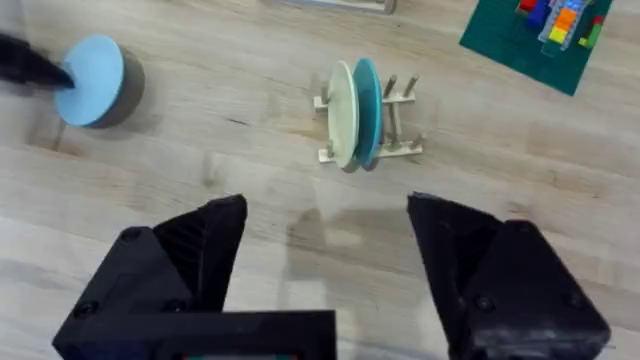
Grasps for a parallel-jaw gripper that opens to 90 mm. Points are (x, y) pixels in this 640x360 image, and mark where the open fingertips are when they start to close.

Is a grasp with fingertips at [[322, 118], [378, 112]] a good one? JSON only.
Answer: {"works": true}

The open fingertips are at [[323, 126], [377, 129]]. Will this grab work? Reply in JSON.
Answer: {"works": true}

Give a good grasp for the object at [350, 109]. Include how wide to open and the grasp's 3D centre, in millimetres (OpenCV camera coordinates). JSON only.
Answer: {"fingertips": [[321, 112], [377, 102]], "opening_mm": 59, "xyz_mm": [26, -69, 377]}

